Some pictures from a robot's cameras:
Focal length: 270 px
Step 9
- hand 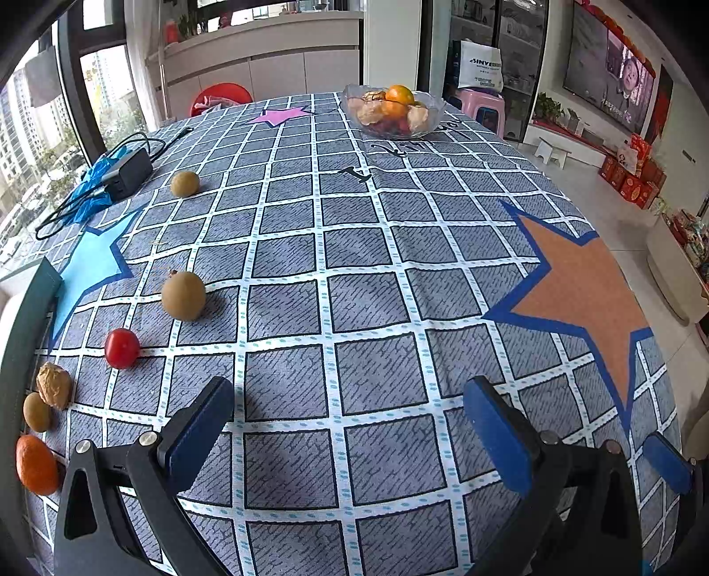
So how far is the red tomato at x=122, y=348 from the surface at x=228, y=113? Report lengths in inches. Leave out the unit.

18.7

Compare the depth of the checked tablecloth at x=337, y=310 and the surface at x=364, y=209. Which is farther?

surface at x=364, y=209

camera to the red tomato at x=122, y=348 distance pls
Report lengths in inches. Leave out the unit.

4.1

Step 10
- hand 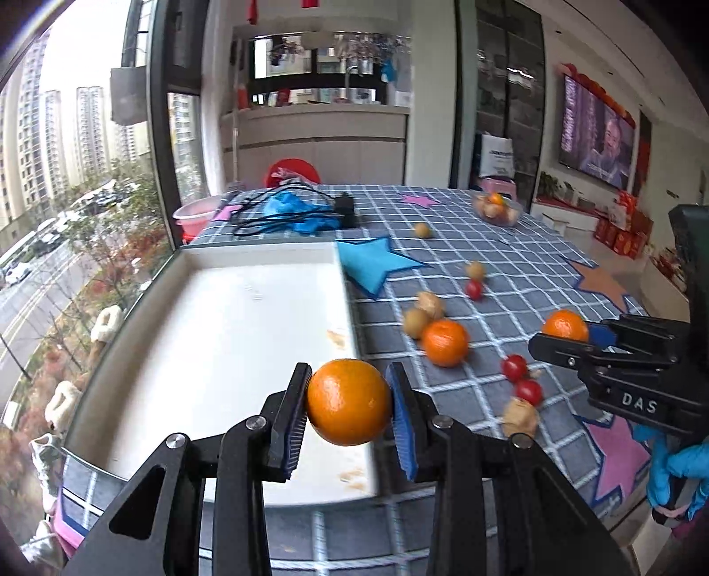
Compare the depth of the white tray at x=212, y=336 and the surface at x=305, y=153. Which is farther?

surface at x=305, y=153

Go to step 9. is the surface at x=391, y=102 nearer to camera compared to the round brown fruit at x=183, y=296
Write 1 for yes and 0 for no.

0

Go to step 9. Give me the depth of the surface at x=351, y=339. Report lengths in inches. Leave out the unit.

4.9

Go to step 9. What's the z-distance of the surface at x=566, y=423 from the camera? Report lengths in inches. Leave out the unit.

3.7

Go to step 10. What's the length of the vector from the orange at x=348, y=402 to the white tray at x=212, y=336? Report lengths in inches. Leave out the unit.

7.3

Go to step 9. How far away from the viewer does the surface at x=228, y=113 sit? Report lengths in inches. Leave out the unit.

14.9

